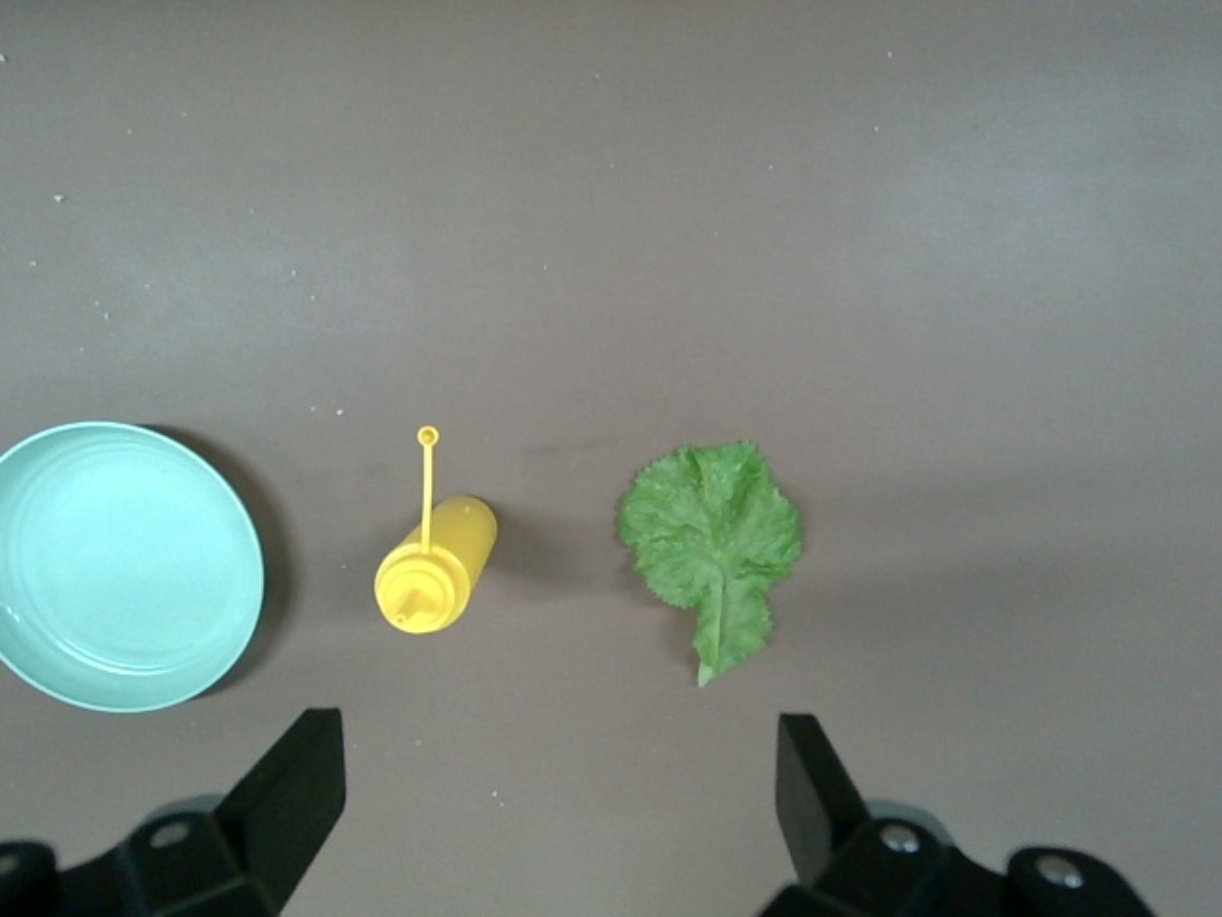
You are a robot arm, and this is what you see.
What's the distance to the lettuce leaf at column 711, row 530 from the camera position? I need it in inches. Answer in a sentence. The range from the camera to the lettuce leaf at column 711, row 530 is 19.6in.
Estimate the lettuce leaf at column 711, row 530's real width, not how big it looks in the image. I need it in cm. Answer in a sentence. From the image, the width of the lettuce leaf at column 711, row 530 is estimated at 10.9cm.
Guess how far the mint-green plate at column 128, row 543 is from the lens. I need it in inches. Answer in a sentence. Measured from the camera, the mint-green plate at column 128, row 543 is 19.7in away.
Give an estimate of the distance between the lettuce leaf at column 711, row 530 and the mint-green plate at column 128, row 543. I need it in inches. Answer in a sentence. The straight-line distance between the lettuce leaf at column 711, row 530 and the mint-green plate at column 128, row 543 is 15.6in.
